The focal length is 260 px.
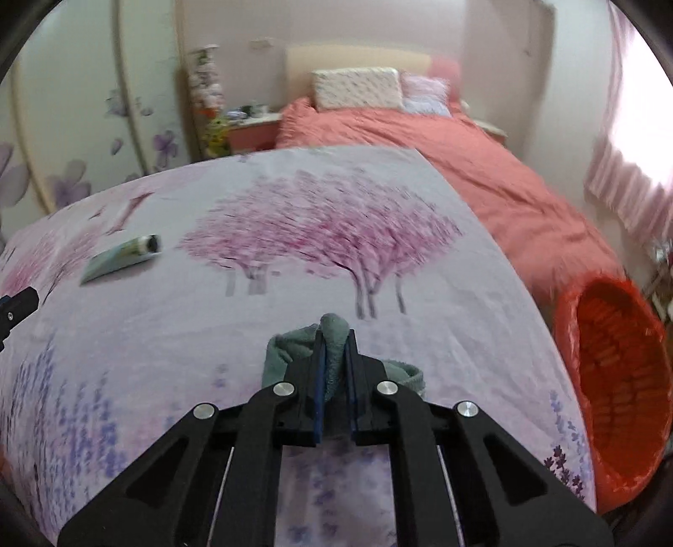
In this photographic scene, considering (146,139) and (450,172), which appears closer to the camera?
(450,172)

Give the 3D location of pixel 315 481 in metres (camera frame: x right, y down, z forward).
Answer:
(-0.010, 0.100, 0.095)

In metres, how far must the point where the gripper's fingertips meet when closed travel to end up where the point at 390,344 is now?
0.037

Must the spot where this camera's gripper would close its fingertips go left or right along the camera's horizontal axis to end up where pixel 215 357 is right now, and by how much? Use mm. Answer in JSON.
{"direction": "left", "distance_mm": 75}

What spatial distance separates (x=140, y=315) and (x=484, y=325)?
0.254 meters

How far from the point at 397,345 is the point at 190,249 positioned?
0.192 metres

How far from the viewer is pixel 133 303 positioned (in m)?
0.165

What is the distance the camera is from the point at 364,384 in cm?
7.8

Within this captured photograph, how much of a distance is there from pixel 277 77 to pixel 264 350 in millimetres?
2182

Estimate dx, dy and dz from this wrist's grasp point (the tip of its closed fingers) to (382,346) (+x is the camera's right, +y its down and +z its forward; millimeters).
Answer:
(26, 7, 19)

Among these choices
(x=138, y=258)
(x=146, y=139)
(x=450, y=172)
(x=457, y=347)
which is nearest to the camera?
(x=457, y=347)

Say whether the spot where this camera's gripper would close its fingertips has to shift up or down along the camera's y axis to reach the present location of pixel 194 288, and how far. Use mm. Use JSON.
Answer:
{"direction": "up", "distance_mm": 26}

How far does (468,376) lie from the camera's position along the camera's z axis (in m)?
0.131

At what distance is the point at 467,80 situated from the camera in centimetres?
166.1

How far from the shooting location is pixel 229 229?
227 mm

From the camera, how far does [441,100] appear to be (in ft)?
5.403

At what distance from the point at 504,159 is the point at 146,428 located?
5.359 feet

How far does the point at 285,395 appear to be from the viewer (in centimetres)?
7.0

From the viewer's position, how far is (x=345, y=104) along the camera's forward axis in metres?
1.561

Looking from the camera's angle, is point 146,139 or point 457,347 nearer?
point 457,347

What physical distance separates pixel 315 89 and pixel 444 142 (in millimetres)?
1009

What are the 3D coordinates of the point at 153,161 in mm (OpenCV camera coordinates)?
(-1173, -720, 1238)

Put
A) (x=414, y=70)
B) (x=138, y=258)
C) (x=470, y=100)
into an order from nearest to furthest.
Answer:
(x=138, y=258), (x=414, y=70), (x=470, y=100)

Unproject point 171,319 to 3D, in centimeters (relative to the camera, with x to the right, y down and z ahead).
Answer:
(-11.9, 3.3, 15.8)

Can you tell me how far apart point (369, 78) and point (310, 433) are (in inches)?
82.57

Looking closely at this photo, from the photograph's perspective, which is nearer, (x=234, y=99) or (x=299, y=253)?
(x=299, y=253)

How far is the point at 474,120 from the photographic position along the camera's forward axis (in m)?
1.887
